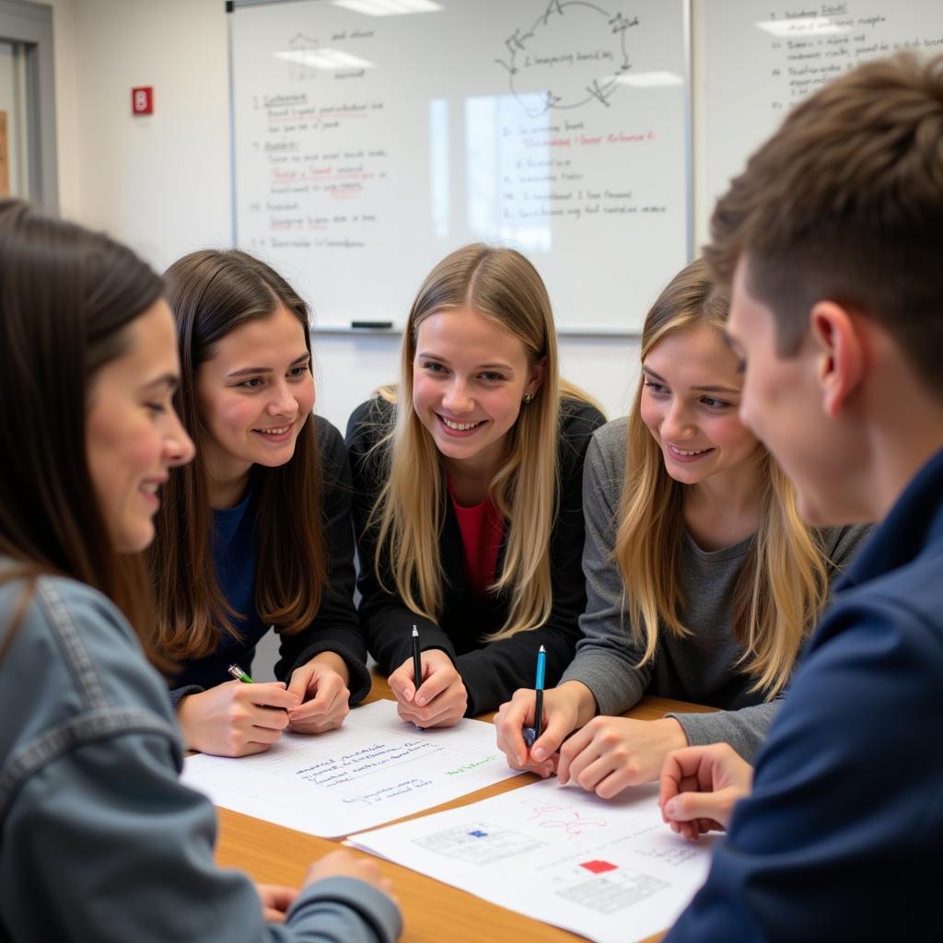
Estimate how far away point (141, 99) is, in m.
4.527
